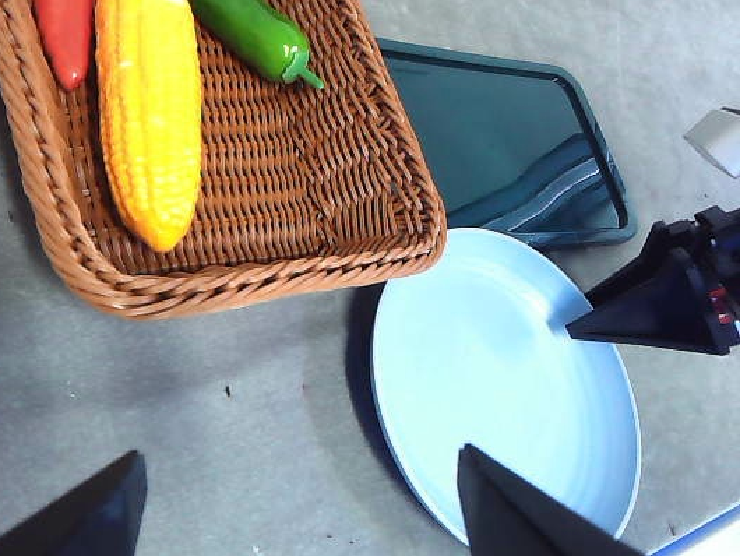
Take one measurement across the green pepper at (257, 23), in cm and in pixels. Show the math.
Physical size ≈ 3.1 cm
Endpoints: (235, 52), (271, 7)
Apparent size = √((271 - 235)² + (52 - 7)²) = 58 px
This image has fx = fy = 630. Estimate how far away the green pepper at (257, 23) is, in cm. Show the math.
Depth = focal length · physical size / apparent size = 630 · 3.1 / 58 = 33.7 cm
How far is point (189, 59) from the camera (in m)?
0.292
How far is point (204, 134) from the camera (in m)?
0.335
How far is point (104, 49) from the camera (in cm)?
28.2
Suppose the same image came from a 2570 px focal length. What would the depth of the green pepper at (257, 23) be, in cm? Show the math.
Depth = focal length · physical size / apparent size = 2570 · 3.1 / 58 = 137.4 cm
